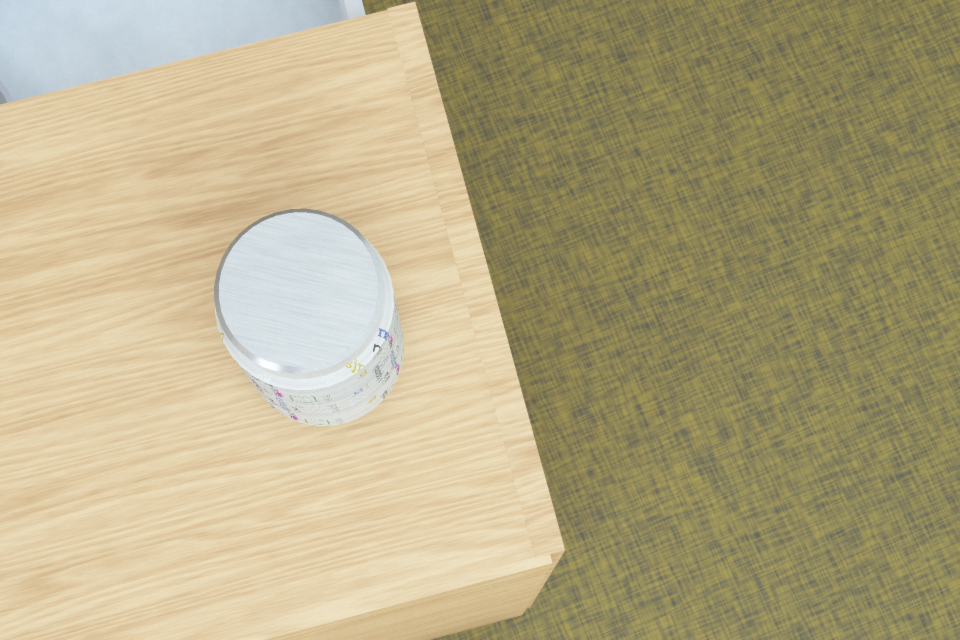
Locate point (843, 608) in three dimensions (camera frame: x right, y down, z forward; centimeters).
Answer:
(24.9, 19.7, 109.6)

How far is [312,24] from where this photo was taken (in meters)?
0.85

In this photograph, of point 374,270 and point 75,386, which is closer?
point 374,270

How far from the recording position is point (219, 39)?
850 millimetres

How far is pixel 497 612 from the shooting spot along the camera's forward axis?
954 millimetres

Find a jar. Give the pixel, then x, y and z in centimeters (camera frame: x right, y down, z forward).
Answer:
[310, 316], at (-5.9, -0.1, 55.5)

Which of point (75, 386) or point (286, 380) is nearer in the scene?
point (286, 380)

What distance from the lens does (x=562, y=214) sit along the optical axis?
1.16m

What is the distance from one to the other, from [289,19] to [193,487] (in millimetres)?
306

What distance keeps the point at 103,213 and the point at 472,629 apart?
0.52m

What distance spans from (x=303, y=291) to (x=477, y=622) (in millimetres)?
508

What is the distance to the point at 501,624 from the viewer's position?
1094mm

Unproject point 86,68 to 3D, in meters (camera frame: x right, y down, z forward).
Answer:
(-0.208, -0.133, 0.846)

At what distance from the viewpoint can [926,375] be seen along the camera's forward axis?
3.715 ft

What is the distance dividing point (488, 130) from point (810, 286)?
10.19 inches

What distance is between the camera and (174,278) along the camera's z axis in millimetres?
667

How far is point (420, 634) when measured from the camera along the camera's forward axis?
0.97 m

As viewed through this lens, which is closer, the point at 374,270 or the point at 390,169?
the point at 374,270
